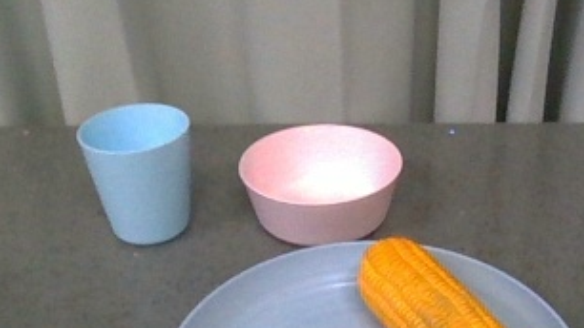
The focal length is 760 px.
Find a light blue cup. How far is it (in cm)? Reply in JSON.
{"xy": [138, 157], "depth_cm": 50.7}
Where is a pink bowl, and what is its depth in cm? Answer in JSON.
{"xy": [319, 180], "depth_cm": 61.8}
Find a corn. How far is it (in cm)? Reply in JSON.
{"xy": [434, 317], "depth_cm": 41.0}
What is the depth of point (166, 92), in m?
0.737
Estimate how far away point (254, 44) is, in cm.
68.7
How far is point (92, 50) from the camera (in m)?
0.686
